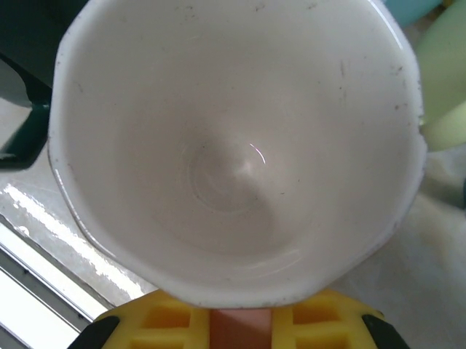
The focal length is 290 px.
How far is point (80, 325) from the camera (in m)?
0.153
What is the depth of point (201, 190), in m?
0.142
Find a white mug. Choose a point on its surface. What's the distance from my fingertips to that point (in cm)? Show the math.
Where the fingertips would meet: pixel (235, 285), depth ≈ 9.3 cm
White mug: pixel (237, 150), depth ≈ 14.6 cm
Forward = object depth - fingertip depth = 14.6 - 9.3 = 5.3 cm
Right of the fingertips ≈ 0.1 cm
Down from the fingertips ≈ -4.9 cm
Total distance = sqrt(forward^2 + right^2 + down^2) = sqrt(5.3^2 + 0.1^2 + (-4.9)^2) = 7.2 cm
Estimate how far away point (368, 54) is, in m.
0.070
